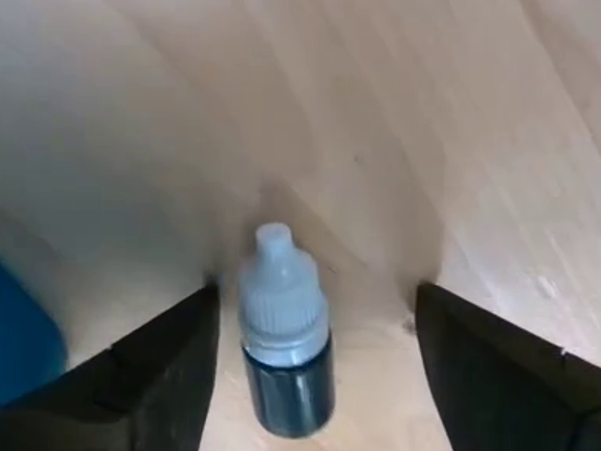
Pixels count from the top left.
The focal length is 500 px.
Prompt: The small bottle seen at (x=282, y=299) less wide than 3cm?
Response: yes

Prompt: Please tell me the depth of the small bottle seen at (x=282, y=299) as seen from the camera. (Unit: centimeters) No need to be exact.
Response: 9

